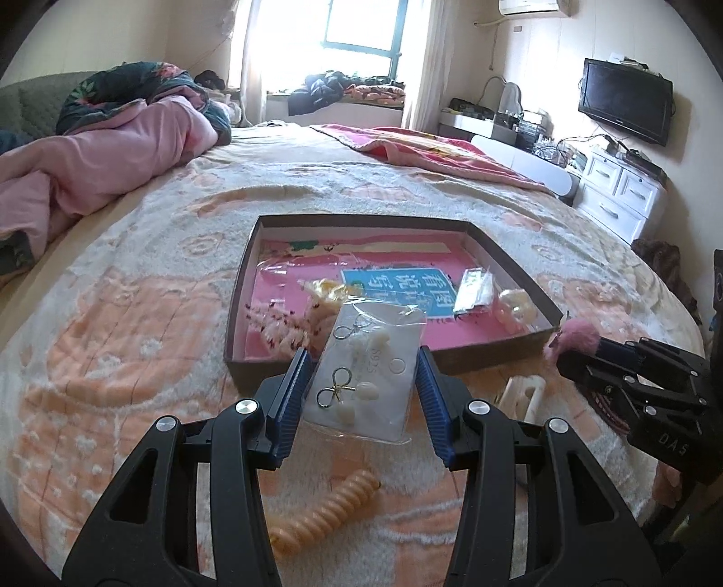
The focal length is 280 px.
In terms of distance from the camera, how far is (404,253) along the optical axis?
357 mm

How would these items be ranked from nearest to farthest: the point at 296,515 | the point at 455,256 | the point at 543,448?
1. the point at 543,448
2. the point at 296,515
3. the point at 455,256

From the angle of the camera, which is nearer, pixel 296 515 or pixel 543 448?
pixel 543 448

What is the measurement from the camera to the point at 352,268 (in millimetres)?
315

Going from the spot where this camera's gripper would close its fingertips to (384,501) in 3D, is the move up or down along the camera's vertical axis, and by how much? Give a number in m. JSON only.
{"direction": "down", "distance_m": 0.088}

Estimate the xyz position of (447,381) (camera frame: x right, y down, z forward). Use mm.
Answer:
(31, 33, 92)

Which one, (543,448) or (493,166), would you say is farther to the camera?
(493,166)

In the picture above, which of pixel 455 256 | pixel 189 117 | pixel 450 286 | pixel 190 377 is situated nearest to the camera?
pixel 190 377

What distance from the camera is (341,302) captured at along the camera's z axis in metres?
0.199

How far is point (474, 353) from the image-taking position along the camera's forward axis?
0.194 meters

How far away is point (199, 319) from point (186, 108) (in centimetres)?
73.4

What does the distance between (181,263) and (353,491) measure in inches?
12.41

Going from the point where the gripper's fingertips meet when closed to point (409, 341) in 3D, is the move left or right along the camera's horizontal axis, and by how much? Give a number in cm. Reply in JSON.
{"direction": "right", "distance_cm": 2.1}

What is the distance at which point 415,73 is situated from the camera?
2.190 m

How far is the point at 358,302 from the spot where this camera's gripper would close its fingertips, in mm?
28

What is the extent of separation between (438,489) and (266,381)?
0.126 meters

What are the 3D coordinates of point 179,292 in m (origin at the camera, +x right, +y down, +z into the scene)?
(-0.195, 0.005, 0.255)

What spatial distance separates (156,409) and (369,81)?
317.6 centimetres

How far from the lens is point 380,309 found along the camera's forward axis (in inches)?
5.07

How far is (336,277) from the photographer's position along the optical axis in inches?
11.56

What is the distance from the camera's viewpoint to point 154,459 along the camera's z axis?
4.9 centimetres

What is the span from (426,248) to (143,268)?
0.381 metres

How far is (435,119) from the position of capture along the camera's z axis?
252.3 centimetres

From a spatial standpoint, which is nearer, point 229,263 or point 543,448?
point 543,448

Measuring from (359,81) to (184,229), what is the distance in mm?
2876

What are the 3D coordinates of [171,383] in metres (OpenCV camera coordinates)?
(-0.144, 0.073, 0.167)

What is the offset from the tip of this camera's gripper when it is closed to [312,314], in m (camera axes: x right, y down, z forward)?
(-0.033, -0.016, 0.063)
